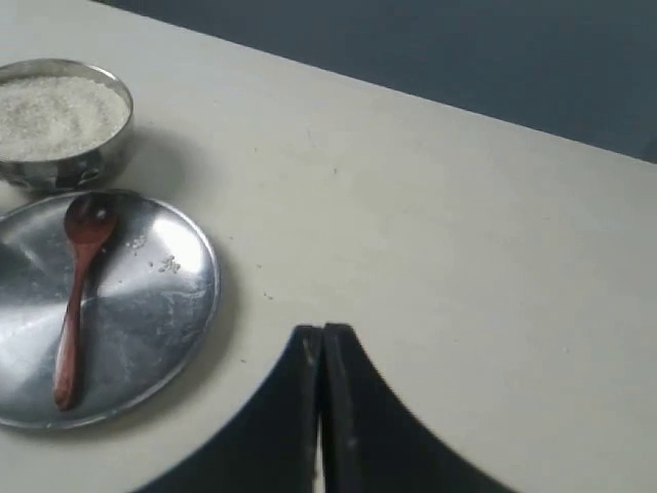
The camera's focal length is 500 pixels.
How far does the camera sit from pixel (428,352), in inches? roughly 16 inches
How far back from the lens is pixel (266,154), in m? roughly 0.54 metres
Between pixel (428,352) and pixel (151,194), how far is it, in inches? roughly 11 inches
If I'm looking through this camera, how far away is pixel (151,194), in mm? roughly 476 millimetres
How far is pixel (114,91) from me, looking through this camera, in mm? roughly 472 millimetres
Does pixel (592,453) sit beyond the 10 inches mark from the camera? yes
